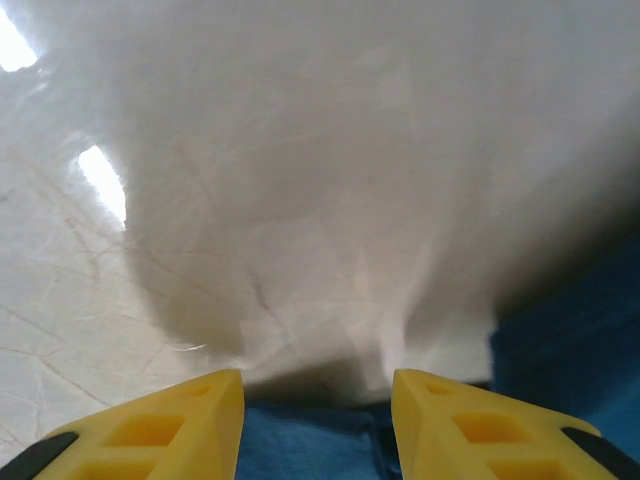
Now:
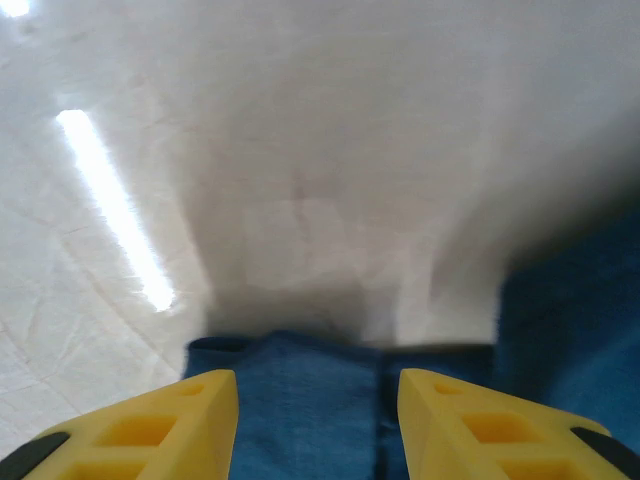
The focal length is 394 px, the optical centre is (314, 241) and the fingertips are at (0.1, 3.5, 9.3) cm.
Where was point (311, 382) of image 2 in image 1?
[308, 449]
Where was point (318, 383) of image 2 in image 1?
[315, 449]
